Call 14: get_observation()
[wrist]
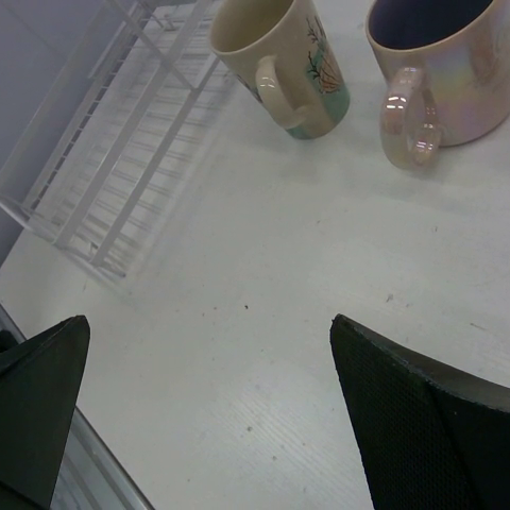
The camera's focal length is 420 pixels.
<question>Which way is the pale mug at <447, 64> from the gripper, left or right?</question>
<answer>right</answer>
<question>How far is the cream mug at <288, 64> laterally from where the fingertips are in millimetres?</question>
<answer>right 65</answer>
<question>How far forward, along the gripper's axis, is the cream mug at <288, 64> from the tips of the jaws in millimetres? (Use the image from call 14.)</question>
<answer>268</answer>
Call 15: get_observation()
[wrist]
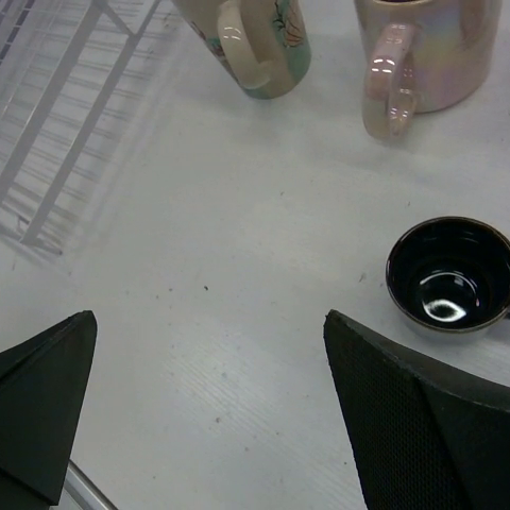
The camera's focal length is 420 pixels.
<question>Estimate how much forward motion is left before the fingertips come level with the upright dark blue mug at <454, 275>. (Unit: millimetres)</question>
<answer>86</answer>
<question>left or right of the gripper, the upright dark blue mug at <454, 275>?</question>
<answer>right</answer>
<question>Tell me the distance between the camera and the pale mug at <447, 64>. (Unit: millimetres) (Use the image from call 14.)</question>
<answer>268</answer>
